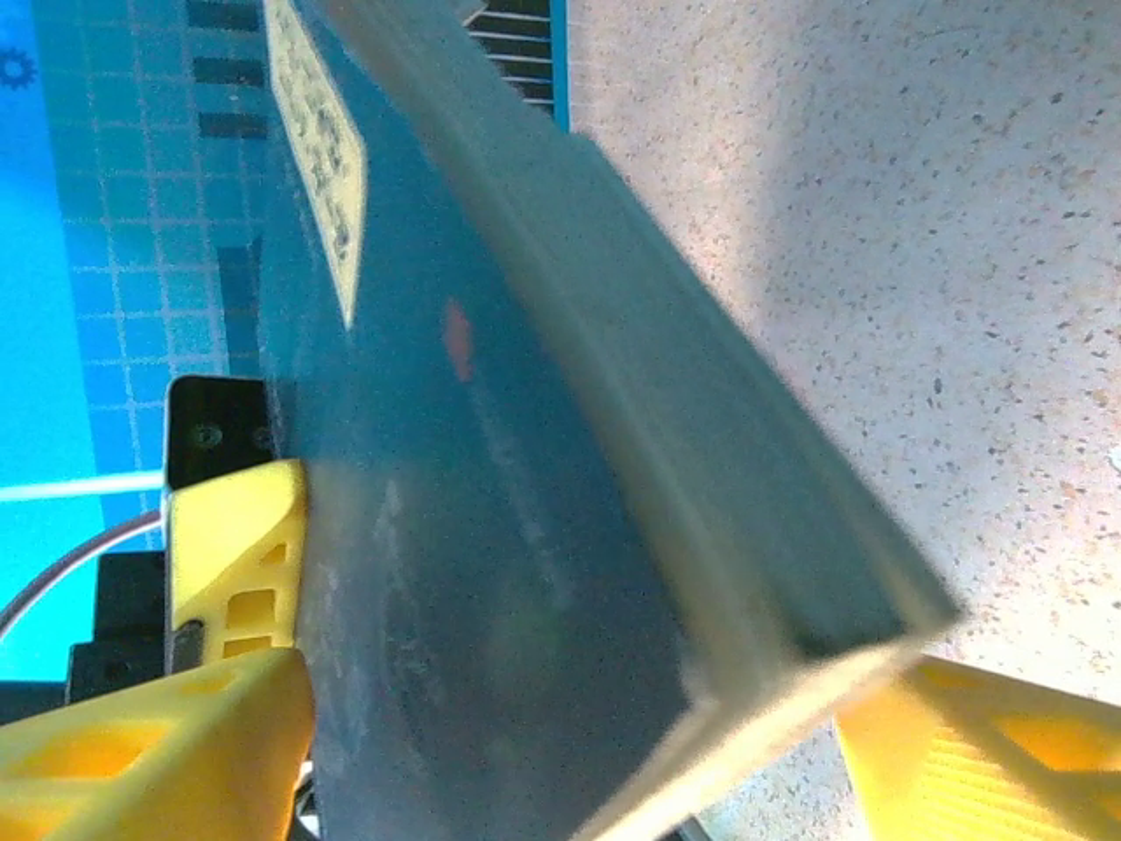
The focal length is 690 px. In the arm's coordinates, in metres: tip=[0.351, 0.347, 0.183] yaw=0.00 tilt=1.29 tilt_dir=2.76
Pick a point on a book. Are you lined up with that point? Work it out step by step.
Book: pixel (528, 528)
Going straight down, the gripper lands at: (573, 682)
Gap right in the picture ~ 0.037 m (as if seen from straight overhead; perspective puts the point's pixel left of the landing spot)
Gap up in the picture ~ 0.031 m
Picture right, in the arm's axes = (cos(yaw), sin(yaw)) = (cos(0.00), sin(0.00)) = (1.000, 0.000)
Picture up, in the arm's axes = (-sin(yaw), cos(yaw)) = (0.000, 1.000)
Move = gap right * picture right + gap up * picture up = 0.037 * (1.000, 0.000) + 0.031 * (0.000, 1.000) = (0.037, 0.031) m
New position = tip + move = (0.351, 0.347) + (0.037, 0.031) = (0.388, 0.378) m
Distance to move = sqrt(0.037**2 + 0.031**2) = 0.048 m
Lined up (within 0.02 m)? 0.048 >= 0.02, so no
